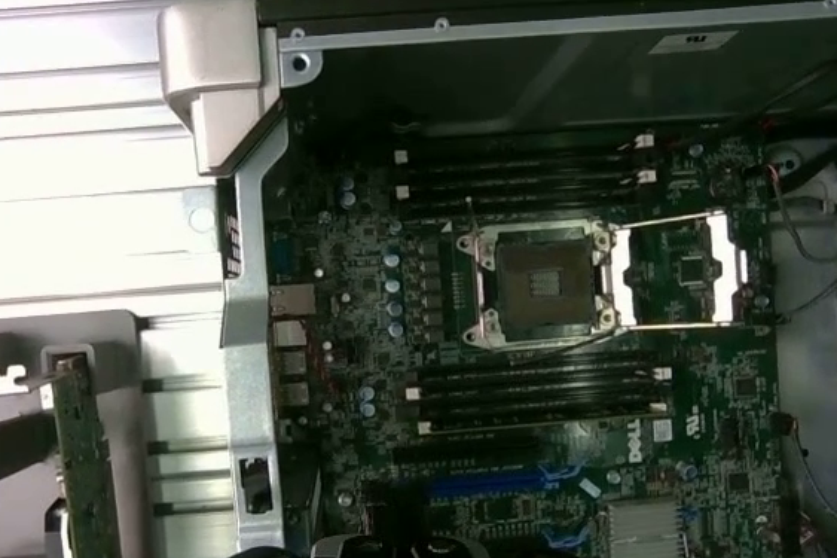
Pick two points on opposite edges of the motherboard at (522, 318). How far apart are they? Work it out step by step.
Real size ~ 24.5 cm
Edges: (516, 136), (531, 540)
Size in pixels = sqrt((531 - 516)**2 + (540 - 136)**2) = 404 px
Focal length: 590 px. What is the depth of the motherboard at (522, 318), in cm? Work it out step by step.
Depth = focal length * real size / size in pixels = 590 * 24.5 / 404 = 35.8 cm
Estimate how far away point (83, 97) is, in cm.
36.7
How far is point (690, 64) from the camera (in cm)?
26.7
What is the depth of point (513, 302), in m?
0.35
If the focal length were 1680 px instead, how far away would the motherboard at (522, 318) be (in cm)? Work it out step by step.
Depth = focal length * real size / size in pixels = 1680 * 24.5 / 404 = 101.9 cm
